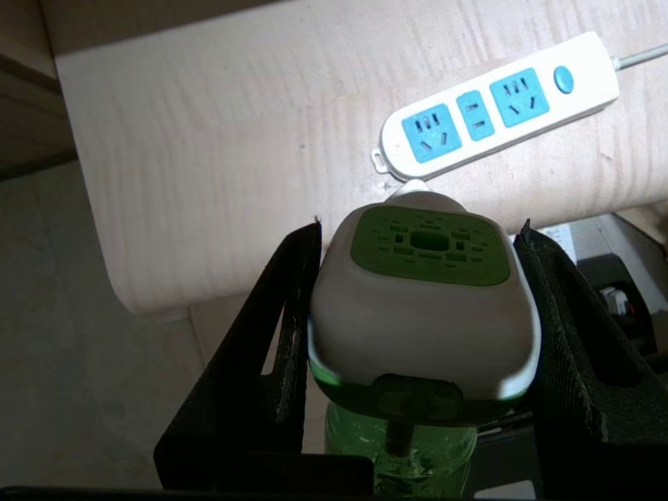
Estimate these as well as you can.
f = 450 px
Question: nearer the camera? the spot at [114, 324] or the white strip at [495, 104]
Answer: the white strip at [495, 104]

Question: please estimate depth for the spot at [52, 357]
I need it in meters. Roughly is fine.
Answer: 1.30m

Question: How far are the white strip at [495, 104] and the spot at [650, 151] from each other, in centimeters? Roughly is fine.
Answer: 13cm

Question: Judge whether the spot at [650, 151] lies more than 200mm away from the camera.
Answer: yes

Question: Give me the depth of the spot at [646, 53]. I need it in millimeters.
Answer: 314mm

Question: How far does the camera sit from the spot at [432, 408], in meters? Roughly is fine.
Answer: 0.08m

